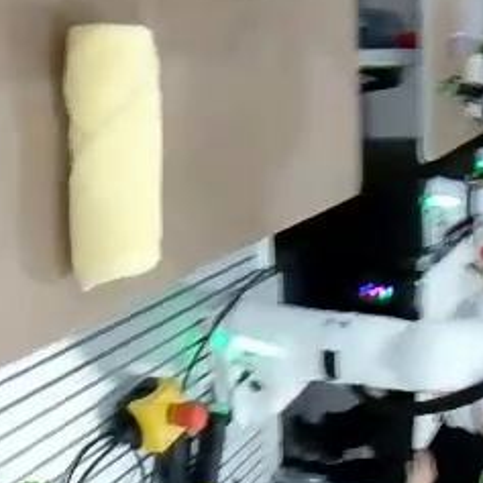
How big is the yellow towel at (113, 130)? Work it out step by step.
Physical size ≈ 21.0 cm
Endpoints: (109, 24), (119, 279)
Size in pixels = √((119 - 109)² + (279 - 24)²) = 255 px
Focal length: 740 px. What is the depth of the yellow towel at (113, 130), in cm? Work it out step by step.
Depth = focal length × physical size / size in pixels = 740 × 21.0 / 255 = 60.9 cm
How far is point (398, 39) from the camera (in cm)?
235.5
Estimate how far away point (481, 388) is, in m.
0.978
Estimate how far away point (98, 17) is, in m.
0.629
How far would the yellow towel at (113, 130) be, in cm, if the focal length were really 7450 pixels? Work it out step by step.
Depth = focal length × physical size / size in pixels = 7450 × 21.0 / 255 = 613.5 cm
